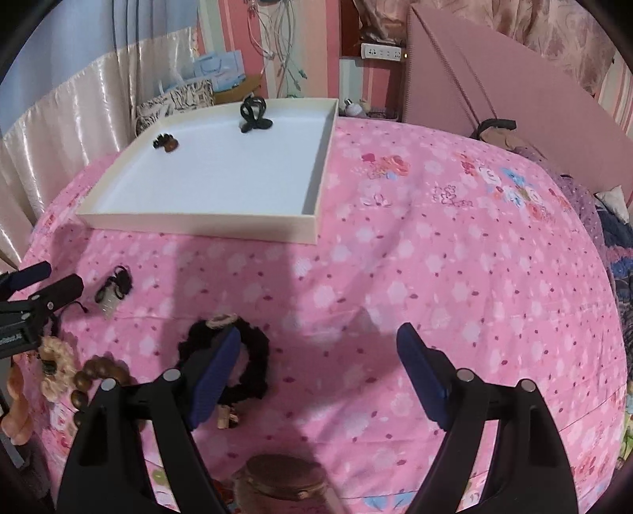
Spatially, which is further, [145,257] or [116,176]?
[116,176]

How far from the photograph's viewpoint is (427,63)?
0.546 metres

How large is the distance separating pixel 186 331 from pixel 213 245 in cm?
7.9

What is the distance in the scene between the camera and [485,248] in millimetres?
180

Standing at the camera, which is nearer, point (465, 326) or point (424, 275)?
point (465, 326)

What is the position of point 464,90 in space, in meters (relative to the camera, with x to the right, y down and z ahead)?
(0.518, -0.594, 0.585)

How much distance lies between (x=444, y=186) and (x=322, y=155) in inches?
5.50

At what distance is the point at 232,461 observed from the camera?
10.5 cm

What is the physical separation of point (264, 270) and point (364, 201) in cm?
11.1

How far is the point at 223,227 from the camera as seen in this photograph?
190 millimetres

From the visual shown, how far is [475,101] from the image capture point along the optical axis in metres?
0.604

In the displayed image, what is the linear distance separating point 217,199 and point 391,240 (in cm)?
17.3

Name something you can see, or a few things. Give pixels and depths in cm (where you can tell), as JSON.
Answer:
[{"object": "tray", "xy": [224, 174], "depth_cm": 25.4}, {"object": "black scrunchie", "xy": [253, 356], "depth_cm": 13.9}, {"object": "pink board", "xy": [495, 91]}]

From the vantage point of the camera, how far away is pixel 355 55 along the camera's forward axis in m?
0.648

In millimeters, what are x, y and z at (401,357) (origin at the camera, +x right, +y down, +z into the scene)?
(39, 46, 102)

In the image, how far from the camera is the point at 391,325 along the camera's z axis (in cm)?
15.4

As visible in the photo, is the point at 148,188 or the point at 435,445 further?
the point at 148,188

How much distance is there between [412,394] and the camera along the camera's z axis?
0.418 ft
